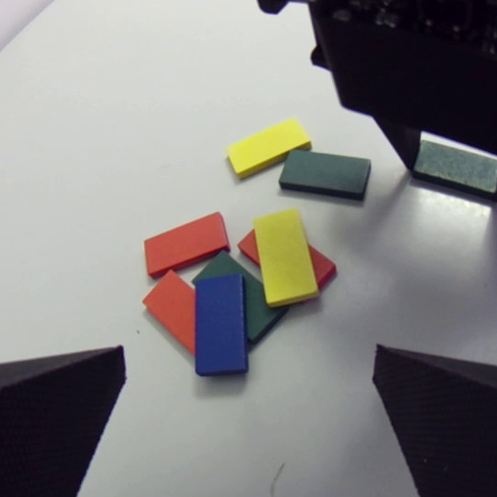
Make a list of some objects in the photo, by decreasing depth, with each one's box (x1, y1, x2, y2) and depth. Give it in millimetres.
1. yellow block: [228, 118, 311, 179], 214 mm
2. red block: [144, 212, 230, 278], 200 mm
3. red block: [142, 271, 195, 355], 187 mm
4. red block: [238, 231, 337, 289], 173 mm
5. yellow block: [253, 208, 319, 306], 170 mm
6. blue block: [195, 274, 248, 375], 165 mm

